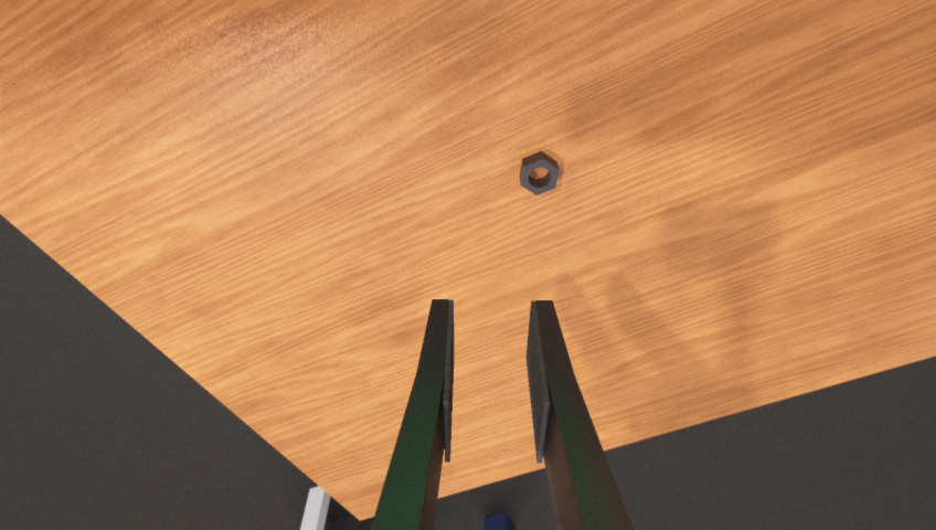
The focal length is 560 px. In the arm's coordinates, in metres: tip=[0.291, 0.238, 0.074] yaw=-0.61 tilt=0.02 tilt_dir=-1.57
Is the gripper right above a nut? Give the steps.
Nut: at (541, 182)
Going straight down, the gripper lands at: (481, 145)
Offset right in the picture ≈ 0.028 m
Offset up in the picture ≈ -0.016 m
Picture right, in the arm's axes = (cos(yaw), sin(yaw)) = (cos(-0.61), sin(-0.61)) = (0.820, -0.573)
Picture up, in the arm's axes = (-sin(yaw), cos(yaw)) = (0.573, 0.820)
Move = offset right × picture right + offset up × picture up = 0.028 × (0.820, -0.573) + (-0.016) × (0.573, 0.820) = (0.014, -0.029) m
Target = tip + move = (0.291, 0.238) + (0.014, -0.029) = (0.305, 0.209) m
Length of the move = √(0.014² + (-0.029)²) = 0.032 m
Lined up (within 0.02 m)? 0.032 ≥ 0.02, so no
